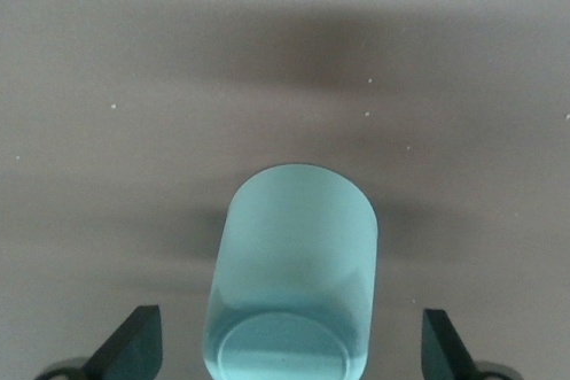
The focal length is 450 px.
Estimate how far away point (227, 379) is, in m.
0.150
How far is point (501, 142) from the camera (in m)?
0.202
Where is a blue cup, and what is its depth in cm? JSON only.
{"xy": [290, 305], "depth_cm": 13.8}
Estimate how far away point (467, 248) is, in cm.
22.4
